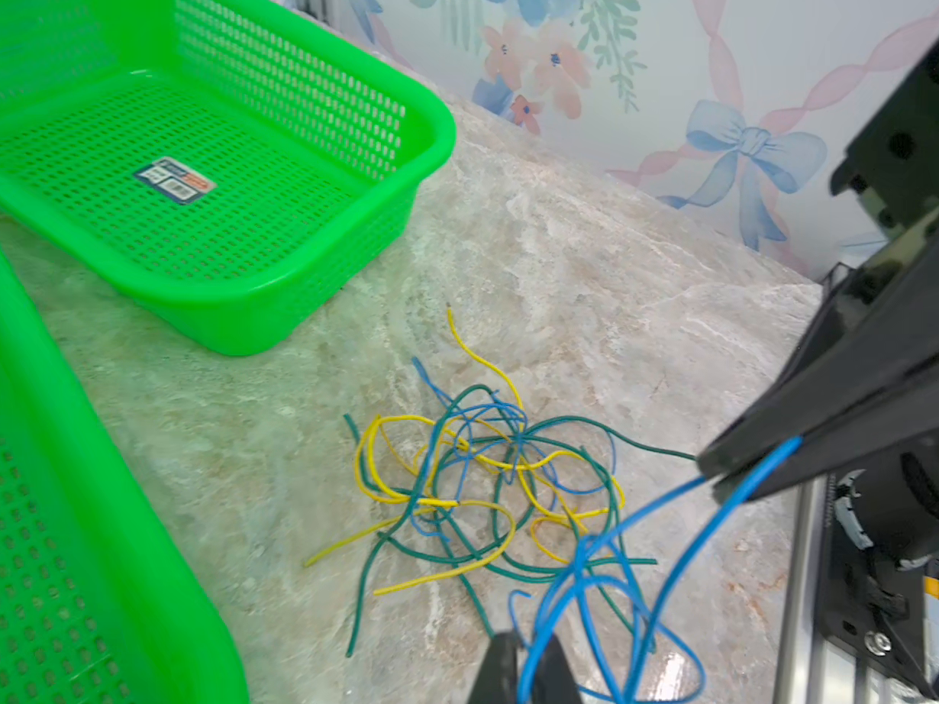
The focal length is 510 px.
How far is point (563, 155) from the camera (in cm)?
57.1
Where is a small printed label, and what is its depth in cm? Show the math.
Location: (167, 176)
Edge pixels: (148, 165), (202, 196)
Size in the image = sqrt((202 - 148)**2 + (196 - 165)**2) = 62 px
Actual size ~ 5.3 cm
Distance = focal length * actual size / size in the image = 510 * 5.3 / 62 = 43.6 cm
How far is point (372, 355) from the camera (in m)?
0.370
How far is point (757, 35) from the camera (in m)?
0.484
